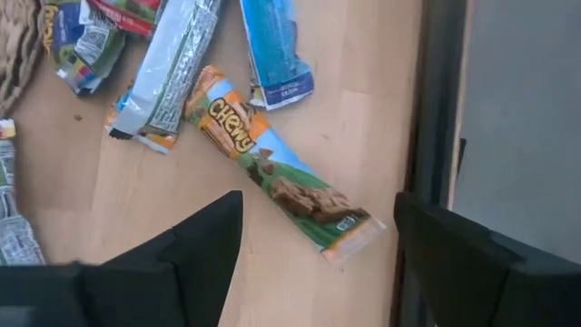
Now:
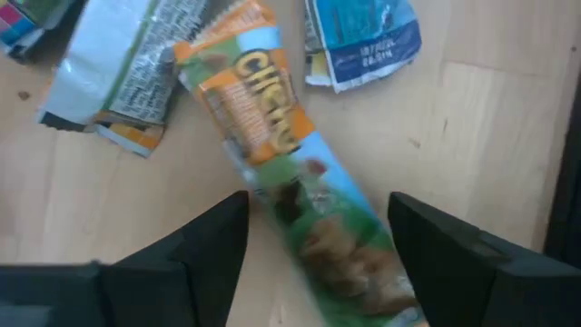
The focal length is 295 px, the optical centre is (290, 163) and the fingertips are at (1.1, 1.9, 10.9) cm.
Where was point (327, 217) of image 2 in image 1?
[277, 177]
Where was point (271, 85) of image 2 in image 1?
[229, 116]
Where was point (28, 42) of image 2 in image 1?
[92, 85]
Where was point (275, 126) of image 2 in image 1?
[236, 138]
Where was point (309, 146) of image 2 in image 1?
[261, 141]
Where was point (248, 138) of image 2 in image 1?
[224, 148]
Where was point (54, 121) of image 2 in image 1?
[116, 133]
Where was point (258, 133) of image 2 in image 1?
[228, 144]
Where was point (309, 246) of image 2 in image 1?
[274, 193]
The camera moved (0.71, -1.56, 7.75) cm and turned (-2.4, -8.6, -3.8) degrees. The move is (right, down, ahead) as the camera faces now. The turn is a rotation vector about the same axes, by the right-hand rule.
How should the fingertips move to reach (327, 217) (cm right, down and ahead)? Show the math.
Match in image 1: (277, 177)
Lens distortion: small
With the camera's turn undone = (277, 177) rotated by (2.4, 8.6, 3.8) degrees = (321, 165)
Shift in y = 165 − 217 = -52 px
Pixels from centre = 165 − 163 = 2 px
Depth = (focal length × move down − pixels from centre × move ahead) ÷ shift = (295 × (-1.56) − 2 × 7.75) ÷ (-52) = (-460.2 − 15.5) ÷ (-52) = -475.7 ÷ (-52) = 9.1 cm
Right of the camera = (x − centre x) × depth ÷ focal length = (327 − 290) × 9.1 ÷ 295 = 1.1 cm
Down from the camera = (y − centre y) × depth ÷ focal length = (217 − 163) × 9.1 ÷ 295 = 1.7 cm
From the fingertips = (right, down, depth) − fingertips = (1.1, 1.7, 9.1) − (1.1, 1.9, 10.9) = (0.0, -0.2, -1.8) cm
Between the fingers? yes
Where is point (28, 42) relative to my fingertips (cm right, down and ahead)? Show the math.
Match in image 1: (92, 85)
Lens distortion: small
With the camera's turn undone = (92, 85) rotated by (2.4, 8.6, 3.8) degrees = (154, 68)
Shift in x = 154 − 28 = 126 px
Pixels from centre = 154 − 290 = -136 px
Depth = (focal length × move right − pixels from centre × move ahead) ÷ shift = (295 × 0.71 − (-136) × 7.75) ÷ 126 = (209.45 − (-1054)) ÷ 126 = 1263.45 ÷ 126 = 10.0 cm
Right of the camera ≈ -9.0 cm
Down from the camera ≈ -4.2 cm
From the fingertips = (right, down, depth) − fingertips = (-9.0, -4.2, 10.0) − (1.1, 1.9, 10.9) = (-10.1, -6.1, -0.9) cm
Between the fingers? no
